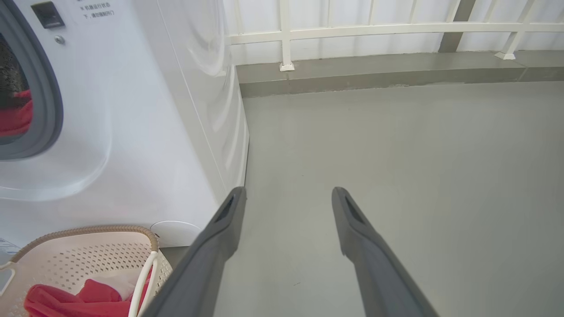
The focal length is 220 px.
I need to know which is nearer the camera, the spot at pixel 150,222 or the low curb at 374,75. The spot at pixel 150,222.
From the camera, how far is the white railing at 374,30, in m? 1.00 metres.
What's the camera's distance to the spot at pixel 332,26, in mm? 1018 millimetres.
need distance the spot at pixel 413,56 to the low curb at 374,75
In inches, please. 13 inches.
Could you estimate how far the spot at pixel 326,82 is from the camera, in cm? 102 centimetres.
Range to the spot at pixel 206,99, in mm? 364 millimetres.
